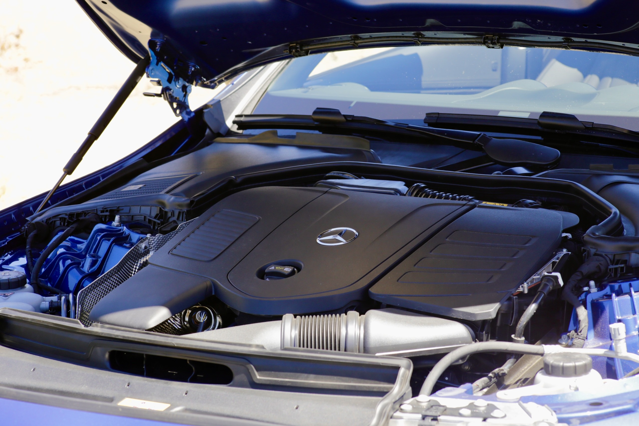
Between the perforated plastic shield at (x=121, y=272) and the black rubber hose at (x=476, y=351), what's the distance in meters?
0.65

By how much does the camera's distance to the surface at (x=481, y=142) exceed its distance to the black rubber hose at (x=476, y=351) in meters?
0.57

Could you estimate how far the perforated plastic shield is from the camera in meters?
1.54

Length of the straight line joining the surface at (x=481, y=142) and the black engine cover at (x=345, y=273) in meters?
0.56

Which one is farther, camera-wise: the hood support rod or the black engine cover at (x=345, y=273)?
hood support rod

